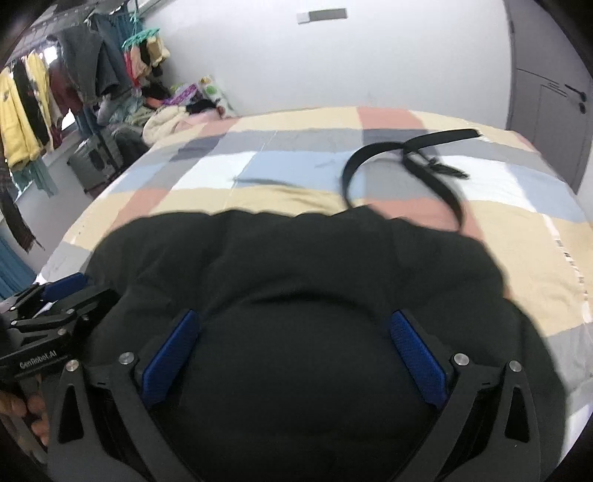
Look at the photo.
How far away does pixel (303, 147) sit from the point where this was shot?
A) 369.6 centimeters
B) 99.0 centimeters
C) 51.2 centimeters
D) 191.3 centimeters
C
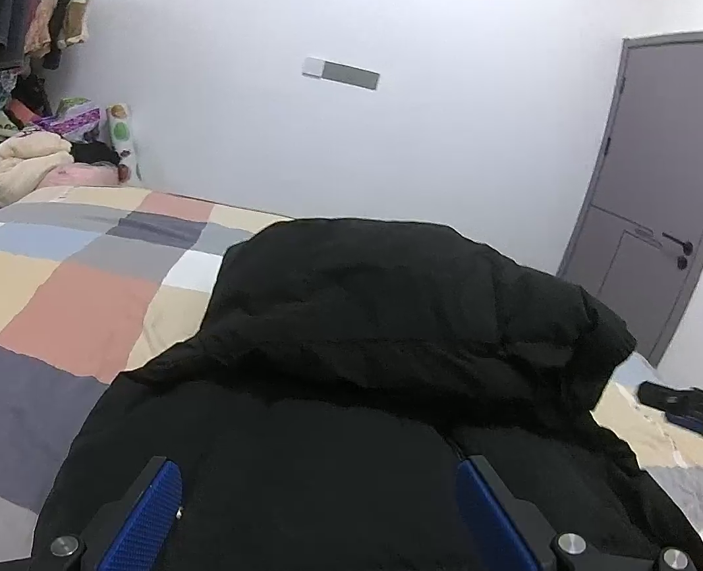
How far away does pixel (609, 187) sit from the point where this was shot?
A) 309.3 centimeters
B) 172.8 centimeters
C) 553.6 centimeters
B
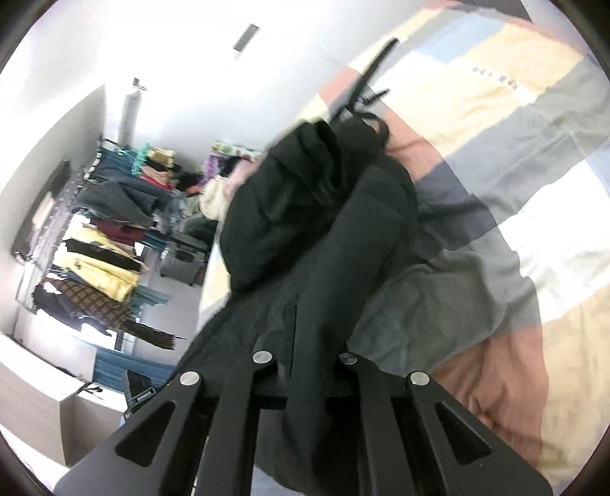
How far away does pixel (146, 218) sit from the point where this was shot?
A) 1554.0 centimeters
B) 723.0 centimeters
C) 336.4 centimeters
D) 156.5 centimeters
D
